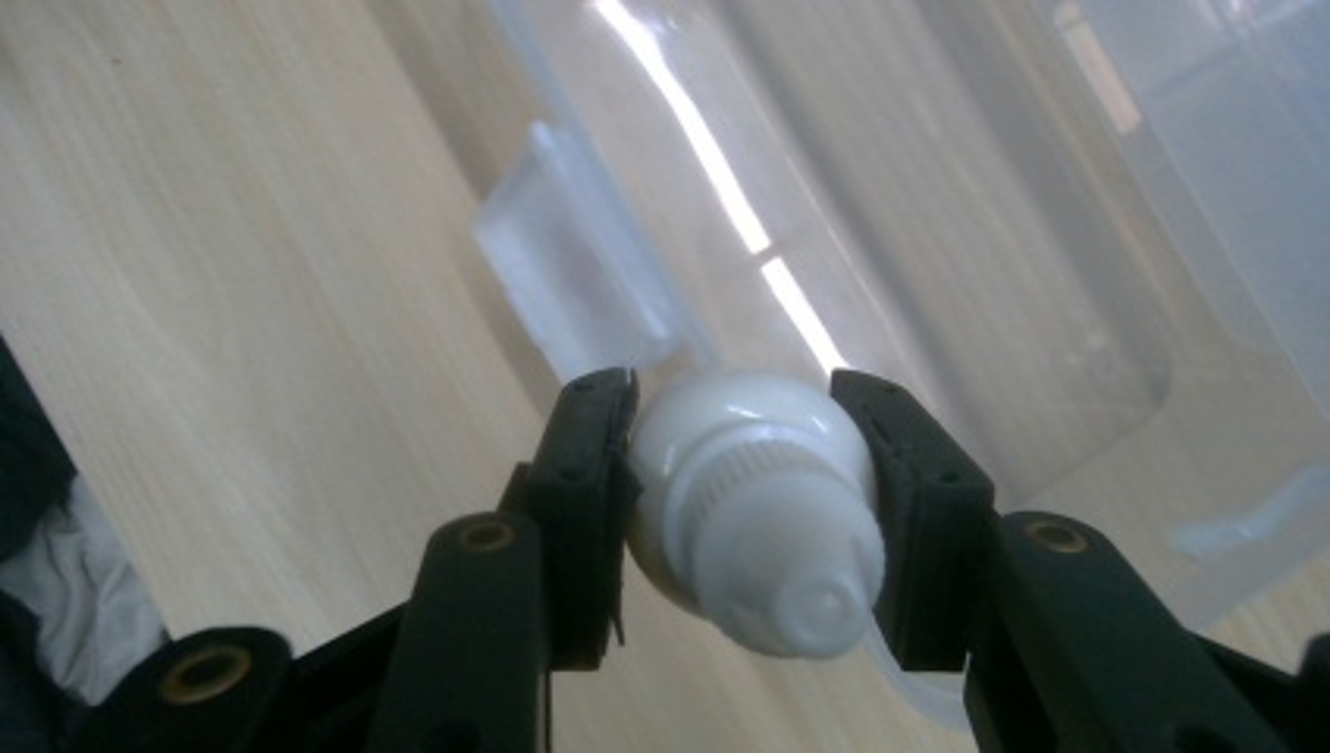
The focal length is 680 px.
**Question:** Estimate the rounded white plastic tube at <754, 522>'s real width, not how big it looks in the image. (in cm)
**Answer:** 2.8 cm.

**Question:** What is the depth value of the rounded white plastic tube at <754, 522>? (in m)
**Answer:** 0.069 m.

